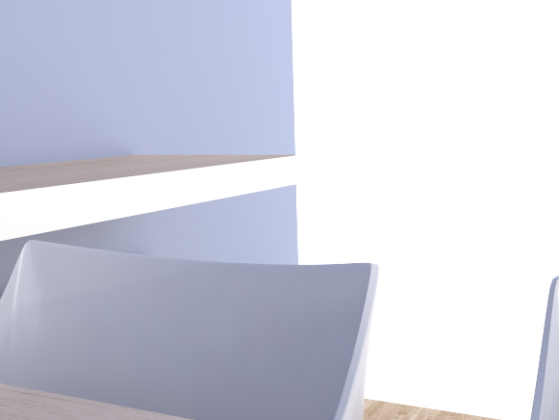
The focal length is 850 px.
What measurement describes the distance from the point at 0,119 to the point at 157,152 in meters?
0.54

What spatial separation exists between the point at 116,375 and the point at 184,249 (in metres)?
1.32

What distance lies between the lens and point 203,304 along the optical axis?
37.1 inches

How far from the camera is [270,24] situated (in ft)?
8.77

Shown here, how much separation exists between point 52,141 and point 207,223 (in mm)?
662

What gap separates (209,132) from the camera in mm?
2373

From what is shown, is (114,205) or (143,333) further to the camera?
(114,205)

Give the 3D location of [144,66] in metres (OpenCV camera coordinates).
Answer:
(-0.34, -0.36, 2.10)

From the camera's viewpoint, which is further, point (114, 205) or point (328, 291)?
point (114, 205)

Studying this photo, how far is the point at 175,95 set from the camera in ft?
7.29

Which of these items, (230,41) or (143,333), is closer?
(143,333)

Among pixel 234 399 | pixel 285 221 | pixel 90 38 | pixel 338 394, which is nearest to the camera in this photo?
pixel 338 394

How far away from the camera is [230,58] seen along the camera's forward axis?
246 cm

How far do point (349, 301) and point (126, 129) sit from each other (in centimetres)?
134

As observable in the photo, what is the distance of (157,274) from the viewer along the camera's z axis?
97 centimetres

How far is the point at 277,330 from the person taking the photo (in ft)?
2.89

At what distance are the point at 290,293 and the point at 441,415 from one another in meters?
1.94

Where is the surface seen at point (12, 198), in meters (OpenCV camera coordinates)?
(-0.35, -0.01, 1.10)

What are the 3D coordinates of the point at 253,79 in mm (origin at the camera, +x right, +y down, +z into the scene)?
(-79, -398, 2585)

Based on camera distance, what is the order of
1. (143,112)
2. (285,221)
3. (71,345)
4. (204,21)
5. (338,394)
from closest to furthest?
(338,394), (71,345), (143,112), (204,21), (285,221)

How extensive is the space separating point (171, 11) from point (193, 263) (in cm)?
138

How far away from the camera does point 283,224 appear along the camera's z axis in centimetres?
279

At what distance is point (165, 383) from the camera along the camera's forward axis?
3.11ft
